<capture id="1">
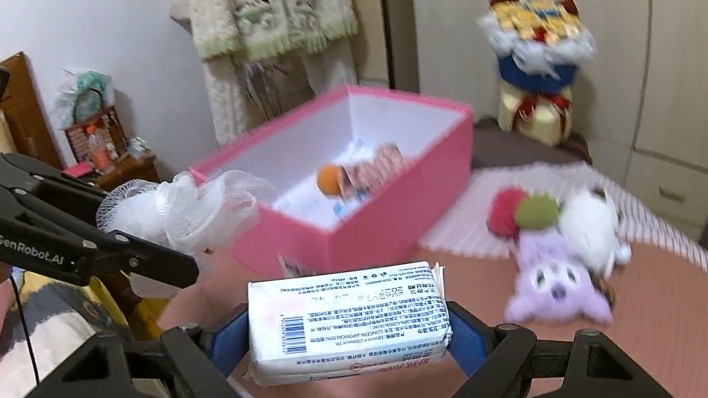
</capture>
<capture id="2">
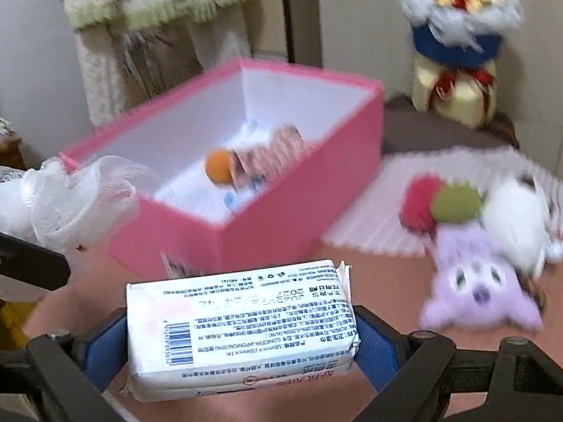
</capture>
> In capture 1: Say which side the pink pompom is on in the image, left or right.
right
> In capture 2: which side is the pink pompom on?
right
